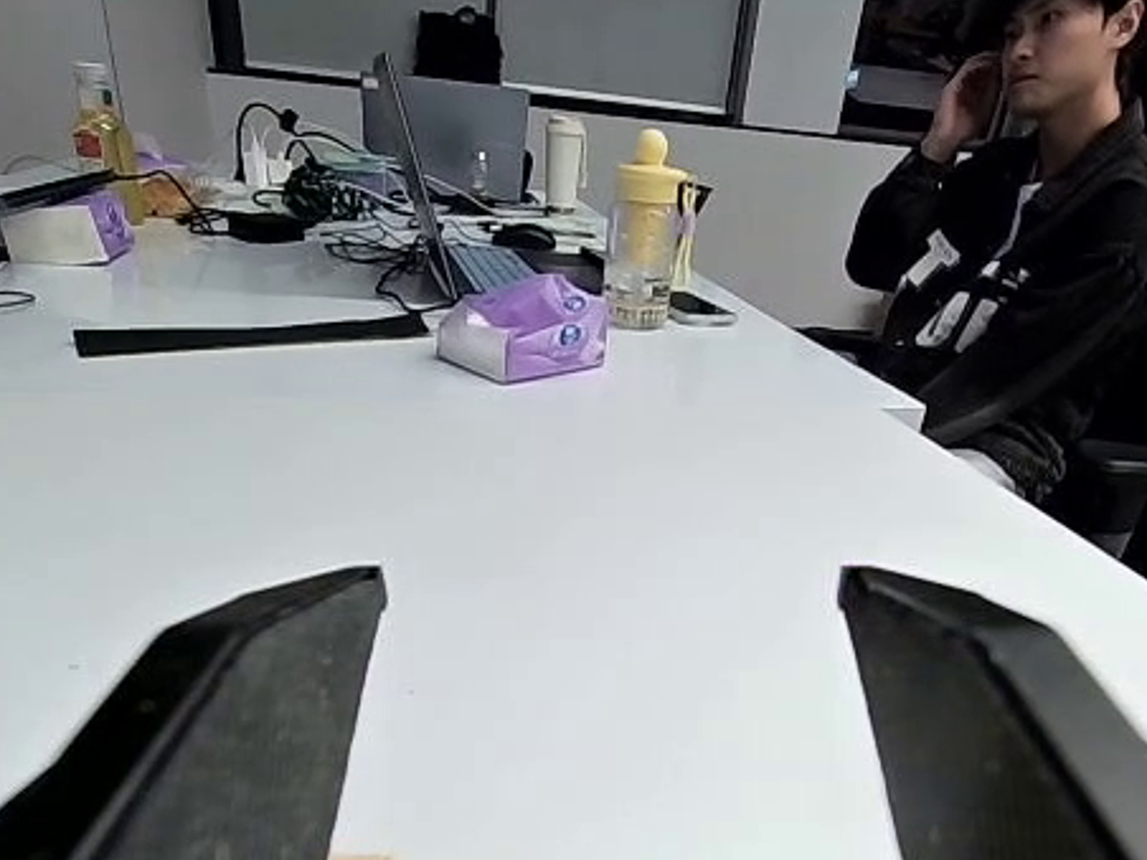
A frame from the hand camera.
Does the bottle located at column 643, row 232 stretch wider than 10 centimetres?
no

Camera-to-bottle located at column 643, row 232 range?
approximately 76.5 centimetres

What depth would a depth sensor at the camera report for the laptop located at column 468, row 275?
approximately 88.9 centimetres

